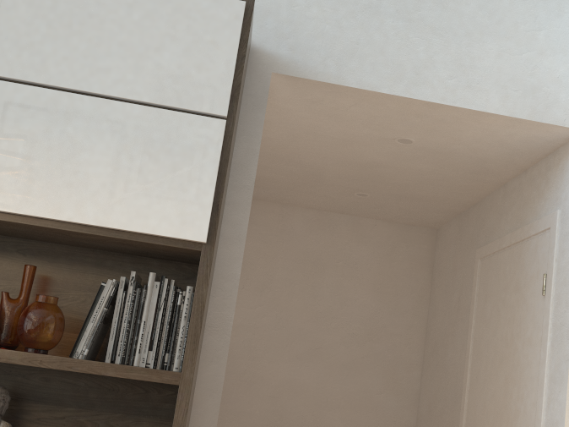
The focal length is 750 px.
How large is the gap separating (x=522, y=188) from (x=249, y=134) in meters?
1.39

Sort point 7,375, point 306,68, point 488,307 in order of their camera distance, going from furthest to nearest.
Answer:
point 488,307, point 306,68, point 7,375

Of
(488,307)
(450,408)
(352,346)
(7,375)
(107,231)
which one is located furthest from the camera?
(352,346)

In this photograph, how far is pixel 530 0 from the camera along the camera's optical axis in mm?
2870

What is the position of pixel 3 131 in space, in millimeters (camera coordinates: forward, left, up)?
(2240, 807, 235)

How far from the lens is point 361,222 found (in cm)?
469

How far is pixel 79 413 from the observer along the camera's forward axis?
7.90 ft

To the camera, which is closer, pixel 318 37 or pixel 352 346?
pixel 318 37

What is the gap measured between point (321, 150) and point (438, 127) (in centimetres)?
69

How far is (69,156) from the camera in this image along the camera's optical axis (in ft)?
7.35

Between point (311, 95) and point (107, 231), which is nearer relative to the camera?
point (107, 231)

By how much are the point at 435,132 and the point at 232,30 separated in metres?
1.06

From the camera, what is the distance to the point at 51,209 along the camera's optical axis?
7.23 feet

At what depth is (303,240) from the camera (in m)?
4.64

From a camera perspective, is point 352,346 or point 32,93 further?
point 352,346

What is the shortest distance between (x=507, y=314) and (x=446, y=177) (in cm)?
76

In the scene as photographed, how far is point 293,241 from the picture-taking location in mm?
4633

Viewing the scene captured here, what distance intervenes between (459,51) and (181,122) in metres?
1.14

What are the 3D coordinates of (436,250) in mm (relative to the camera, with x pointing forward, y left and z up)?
(4663, -956, -233)

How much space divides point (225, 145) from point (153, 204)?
28 centimetres

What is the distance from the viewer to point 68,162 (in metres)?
2.24

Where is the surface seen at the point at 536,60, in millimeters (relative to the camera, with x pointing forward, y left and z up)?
(2820, -960, 583)

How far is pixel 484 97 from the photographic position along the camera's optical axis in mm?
2769
